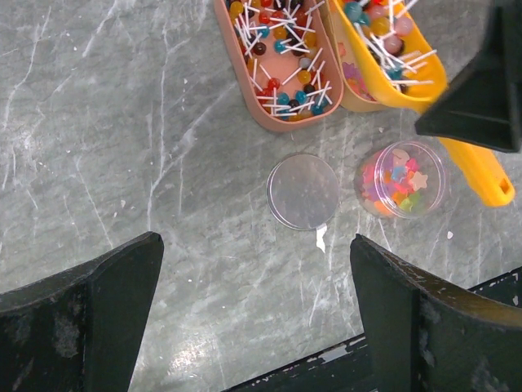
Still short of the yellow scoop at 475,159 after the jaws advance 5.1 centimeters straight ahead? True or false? true
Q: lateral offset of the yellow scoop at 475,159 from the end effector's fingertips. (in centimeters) 17.1 centimeters to the right
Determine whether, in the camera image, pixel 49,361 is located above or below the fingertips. below
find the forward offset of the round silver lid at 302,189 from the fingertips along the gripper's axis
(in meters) 0.180 meters
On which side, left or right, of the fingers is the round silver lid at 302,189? right
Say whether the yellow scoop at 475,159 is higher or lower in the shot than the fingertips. higher
